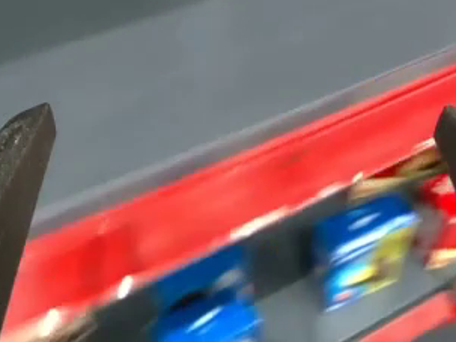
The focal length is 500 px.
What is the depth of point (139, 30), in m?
0.285
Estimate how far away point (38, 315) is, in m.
0.195
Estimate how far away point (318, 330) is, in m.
0.551
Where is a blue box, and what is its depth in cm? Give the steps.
Position in the image: (364, 235)
Edges: (318, 269), (416, 226)
Apparent size = sqrt((416 - 318)^2 + (269 - 226)^2) = 107 px
Real size ≈ 11.2 cm
Distance from the camera = focal length * real size / apparent size = 500 * 11.2 / 107 = 52.3 cm
